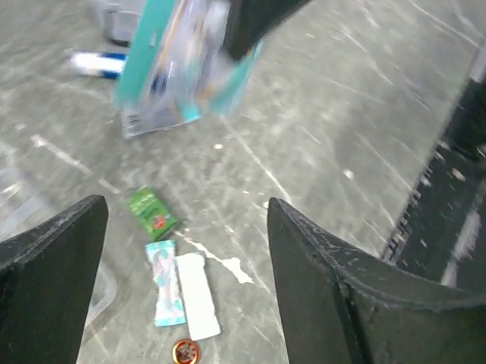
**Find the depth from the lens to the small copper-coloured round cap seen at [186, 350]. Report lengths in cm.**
approx. 39.6 cm

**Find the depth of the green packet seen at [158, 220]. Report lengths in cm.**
approx. 43.9 cm

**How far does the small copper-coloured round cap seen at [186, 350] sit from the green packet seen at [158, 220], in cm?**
approx. 13.3 cm

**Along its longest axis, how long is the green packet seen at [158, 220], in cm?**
approx. 6.0 cm

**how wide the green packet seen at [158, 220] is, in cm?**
approx. 3.4 cm

